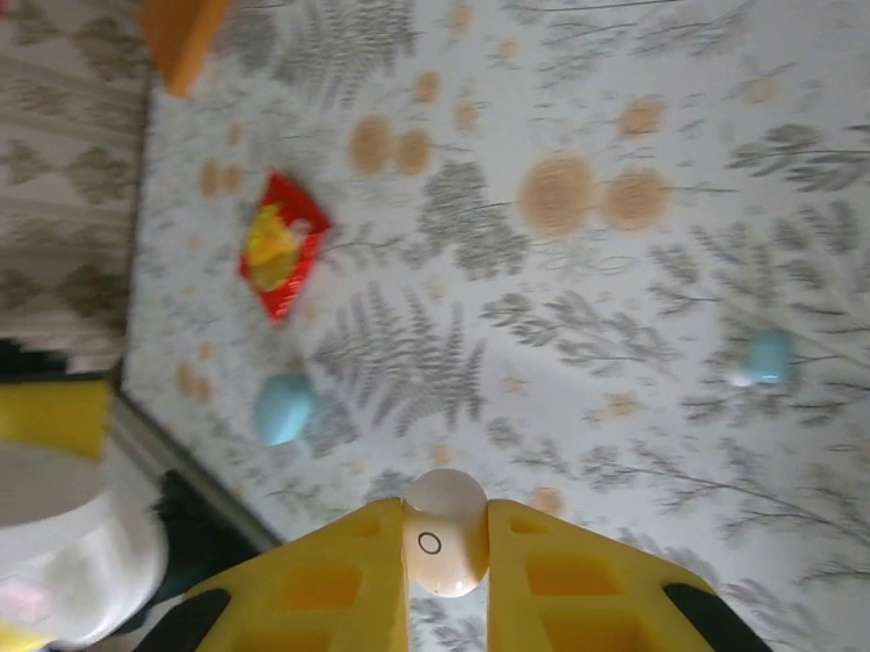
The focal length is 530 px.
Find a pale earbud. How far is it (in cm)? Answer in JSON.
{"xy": [441, 546], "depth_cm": 8.4}
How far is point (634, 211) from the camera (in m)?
0.250
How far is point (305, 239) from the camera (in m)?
0.384
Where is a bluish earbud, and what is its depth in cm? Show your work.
Location: (767, 359)
Endpoints: (761, 330), (761, 385)
Apparent span = 385 − 330 = 55 px
Physical span ≈ 2.3 cm
Distance = focal length × physical span / apparent span = 530 × 2.3 / 55 = 22.2 cm
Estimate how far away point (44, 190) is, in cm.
58.9
